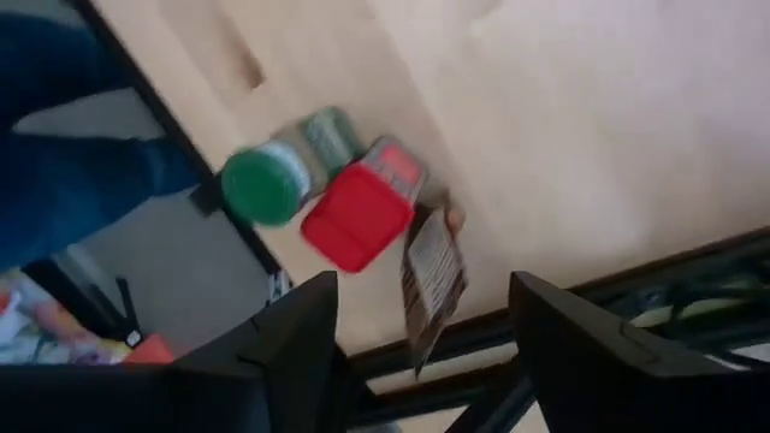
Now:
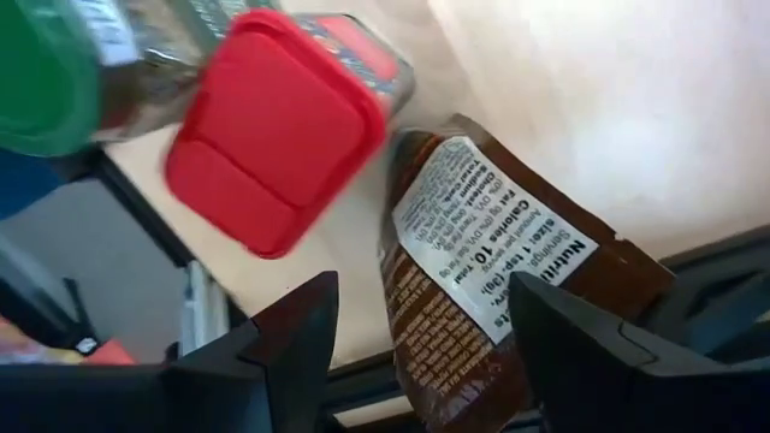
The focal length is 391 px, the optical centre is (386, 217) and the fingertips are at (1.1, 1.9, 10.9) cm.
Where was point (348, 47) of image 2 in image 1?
[395, 171]
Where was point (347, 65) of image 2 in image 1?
[395, 187]
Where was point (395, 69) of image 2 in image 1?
[418, 174]
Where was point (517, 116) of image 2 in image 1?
[492, 195]
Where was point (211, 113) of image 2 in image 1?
[329, 206]
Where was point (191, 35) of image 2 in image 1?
[324, 172]
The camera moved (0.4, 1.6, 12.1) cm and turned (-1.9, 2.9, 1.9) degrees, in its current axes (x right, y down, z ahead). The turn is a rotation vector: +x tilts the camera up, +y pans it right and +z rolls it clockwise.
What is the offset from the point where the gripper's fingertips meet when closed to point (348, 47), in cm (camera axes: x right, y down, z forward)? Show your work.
In image 1: (395, 171)
Lens distortion: small
Without the rotation = (395, 171) rotated by (1.9, -2.9, -1.9) degrees = (373, 158)
Shift in y = 158 − 47 = 111 px
Pixels from centre = 158 − 217 = -59 px
Depth = (focal length × move down − pixels from centre × move ahead) ÷ shift = (391 × 1.6 − (-59) × 12.1) ÷ 111 = (625.6 − (-713.9)) ÷ 111 = 1339.5 ÷ 111 = 12.1 cm
Right of the camera = (x − centre x) × depth ÷ focal length = (348 − 386) × 12.1 ÷ 391 = -1.2 cm
Down from the camera = (y − centre y) × depth ÷ focal length = (47 − 217) × 12.1 ÷ 391 = -5.3 cm
Offset = (right, down, depth) − fingertips = (-1.2, -5.3, 12.1) − (1.1, 1.9, 10.9) = (-2.3, -7.2, 1.2) cm
Is that point where the fingertips would close? no
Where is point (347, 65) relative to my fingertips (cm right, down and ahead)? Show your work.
In image 1: (395, 187)
Lens distortion: small
Without the rotation = (395, 187) rotated by (1.9, -2.9, -1.9) degrees = (374, 174)
Shift in y = 174 − 65 = 109 px
Pixels from centre = 174 − 217 = -43 px
Depth = (focal length × move down − pixels from centre × move ahead) ÷ shift = (391 × 1.6 − (-43) × 12.1) ÷ 109 = (625.6 − (-520.3)) ÷ 109 = 1145.9 ÷ 109 = 10.5 cm
Right of the camera = (x − centre x) × depth ÷ focal length = (347 − 386) × 10.5 ÷ 391 = -1.0 cm
Down from the camera = (y − centre y) × depth ÷ focal length = (65 − 217) × 10.5 ÷ 391 = -4.1 cm
Offset = (right, down, depth) − fingertips = (-1.0, -4.1, 10.5) − (1.1, 1.9, 10.9) = (-2.1, -6.0, -0.4) cm
Is that point where the fingertips would close? no
